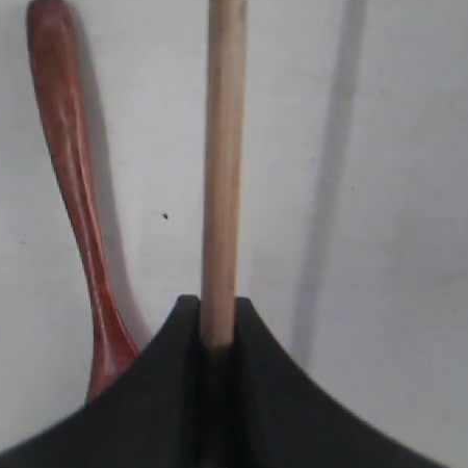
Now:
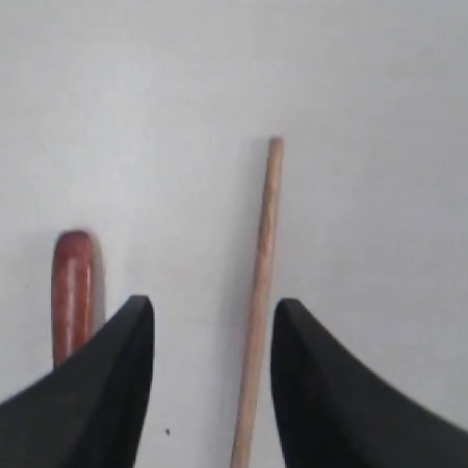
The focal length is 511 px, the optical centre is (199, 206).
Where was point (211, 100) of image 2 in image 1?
out of view
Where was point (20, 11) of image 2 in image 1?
out of view
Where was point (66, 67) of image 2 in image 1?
out of view
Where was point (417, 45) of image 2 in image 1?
out of view
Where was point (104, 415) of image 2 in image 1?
on the gripper
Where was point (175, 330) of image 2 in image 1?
[169, 104]
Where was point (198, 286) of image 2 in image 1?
[193, 46]
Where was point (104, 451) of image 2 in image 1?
on the gripper
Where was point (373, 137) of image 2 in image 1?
out of view
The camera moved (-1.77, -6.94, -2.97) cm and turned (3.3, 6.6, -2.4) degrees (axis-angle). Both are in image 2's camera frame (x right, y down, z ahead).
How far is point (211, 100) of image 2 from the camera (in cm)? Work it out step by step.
In image 1: out of view, so can't triangulate
Estimated depth: about 18.2 cm
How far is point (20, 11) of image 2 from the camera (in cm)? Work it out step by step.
In image 1: out of view, so can't triangulate
Estimated depth: about 18.4 cm
